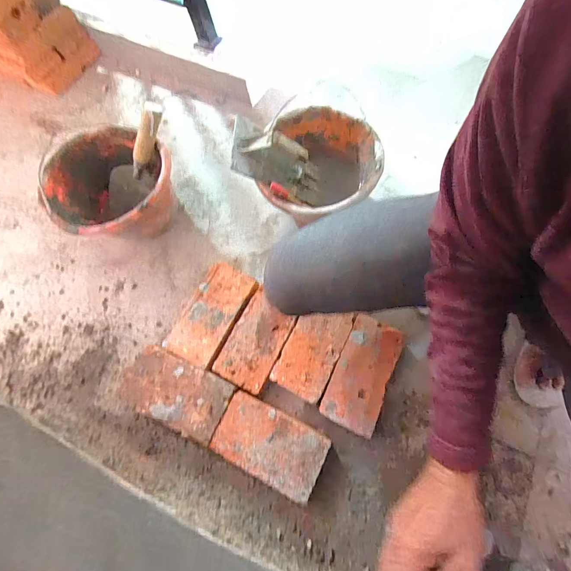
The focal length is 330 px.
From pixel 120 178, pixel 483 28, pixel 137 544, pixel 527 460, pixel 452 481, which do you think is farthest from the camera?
pixel 483 28

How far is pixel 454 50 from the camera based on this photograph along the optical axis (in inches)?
33.45

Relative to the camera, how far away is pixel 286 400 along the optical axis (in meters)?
0.687

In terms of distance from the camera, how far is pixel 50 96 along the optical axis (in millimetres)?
894

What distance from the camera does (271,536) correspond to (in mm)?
602

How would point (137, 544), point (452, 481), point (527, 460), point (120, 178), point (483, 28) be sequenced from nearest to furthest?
point (452, 481) < point (137, 544) < point (527, 460) < point (120, 178) < point (483, 28)

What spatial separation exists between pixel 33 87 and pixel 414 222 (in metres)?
1.038

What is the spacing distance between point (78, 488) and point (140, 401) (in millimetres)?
162

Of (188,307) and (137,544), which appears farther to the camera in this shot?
(188,307)

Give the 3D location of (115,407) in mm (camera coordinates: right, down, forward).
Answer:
(-306, 217, 700)

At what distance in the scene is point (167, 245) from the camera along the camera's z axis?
77.3 centimetres

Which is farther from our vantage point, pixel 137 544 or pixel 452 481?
pixel 137 544

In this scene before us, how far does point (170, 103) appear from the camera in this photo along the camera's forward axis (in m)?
0.860

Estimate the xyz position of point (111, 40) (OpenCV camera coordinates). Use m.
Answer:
(-0.443, -0.637, 0.839)

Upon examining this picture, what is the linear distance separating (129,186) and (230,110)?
1.077ft

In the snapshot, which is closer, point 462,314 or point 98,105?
point 462,314

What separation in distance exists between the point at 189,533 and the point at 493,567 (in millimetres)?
369

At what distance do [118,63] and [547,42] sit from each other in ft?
3.573

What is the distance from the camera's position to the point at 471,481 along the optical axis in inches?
12.67

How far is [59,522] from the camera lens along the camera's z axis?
1.405ft

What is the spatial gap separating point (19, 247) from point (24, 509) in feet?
1.988

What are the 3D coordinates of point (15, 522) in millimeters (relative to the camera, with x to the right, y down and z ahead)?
(-262, 229, 402)

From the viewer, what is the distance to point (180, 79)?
0.886 metres
